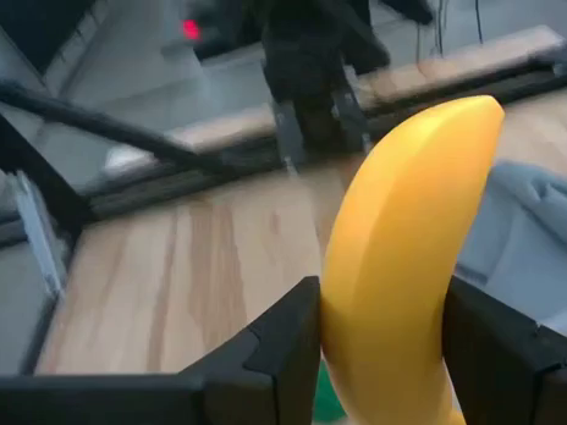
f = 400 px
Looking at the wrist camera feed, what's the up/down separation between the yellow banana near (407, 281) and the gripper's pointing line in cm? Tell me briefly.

Approximately 1.2 cm up.

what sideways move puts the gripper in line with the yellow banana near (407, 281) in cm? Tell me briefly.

For the yellow banana near (407, 281): 0.4 cm to the right.

